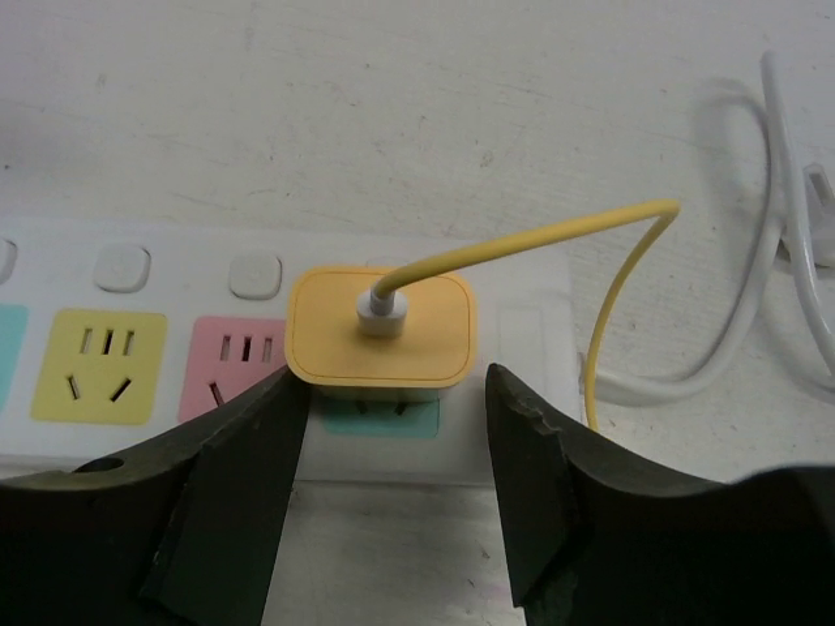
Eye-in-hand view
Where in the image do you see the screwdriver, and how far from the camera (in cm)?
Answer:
Not visible.
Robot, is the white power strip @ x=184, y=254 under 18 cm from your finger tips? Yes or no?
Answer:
Yes.
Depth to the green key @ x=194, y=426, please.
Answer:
Not found.
